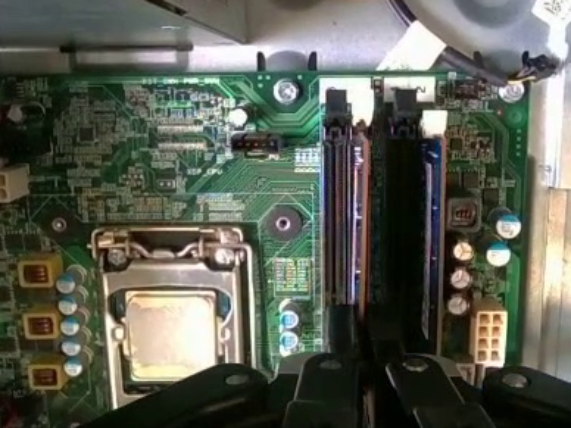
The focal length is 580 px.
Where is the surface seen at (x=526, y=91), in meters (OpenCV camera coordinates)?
(0.078, -0.039, 0.182)

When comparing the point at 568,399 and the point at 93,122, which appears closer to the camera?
the point at 568,399

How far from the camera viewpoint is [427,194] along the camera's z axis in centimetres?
16.8

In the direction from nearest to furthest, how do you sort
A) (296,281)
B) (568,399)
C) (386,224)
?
(568,399)
(386,224)
(296,281)

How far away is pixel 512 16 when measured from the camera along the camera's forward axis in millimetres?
185

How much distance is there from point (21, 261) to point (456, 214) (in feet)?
0.467

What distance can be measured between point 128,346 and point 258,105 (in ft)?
0.305

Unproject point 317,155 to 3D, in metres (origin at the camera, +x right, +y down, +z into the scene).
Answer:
(0.010, -0.019, 0.189)

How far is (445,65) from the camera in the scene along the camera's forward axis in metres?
0.183

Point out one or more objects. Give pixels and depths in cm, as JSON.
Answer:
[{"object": "motherboard", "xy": [155, 165], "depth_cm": 19.3}, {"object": "processor socket", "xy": [169, 318], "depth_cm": 20.0}]

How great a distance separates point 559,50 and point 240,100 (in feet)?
0.348

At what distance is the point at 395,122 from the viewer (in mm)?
170

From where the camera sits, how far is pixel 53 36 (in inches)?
5.57

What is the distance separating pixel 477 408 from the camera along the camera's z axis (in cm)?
9.9

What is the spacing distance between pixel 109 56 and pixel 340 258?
100 mm

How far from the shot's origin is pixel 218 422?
0.105m

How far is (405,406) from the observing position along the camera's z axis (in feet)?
0.341

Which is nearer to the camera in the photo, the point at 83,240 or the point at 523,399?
the point at 523,399
